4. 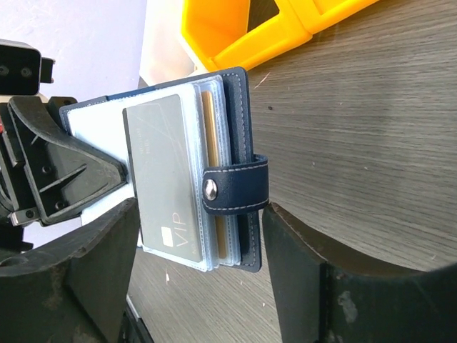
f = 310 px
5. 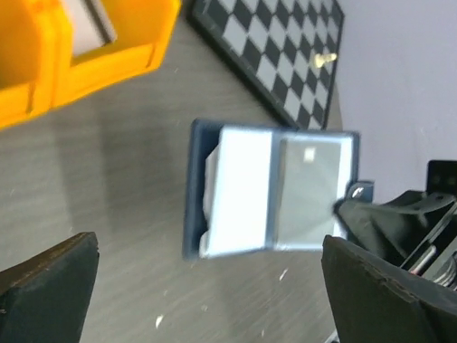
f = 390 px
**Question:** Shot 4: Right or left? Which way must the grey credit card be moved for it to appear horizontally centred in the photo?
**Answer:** right

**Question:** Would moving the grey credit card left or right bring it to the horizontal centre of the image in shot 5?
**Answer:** left

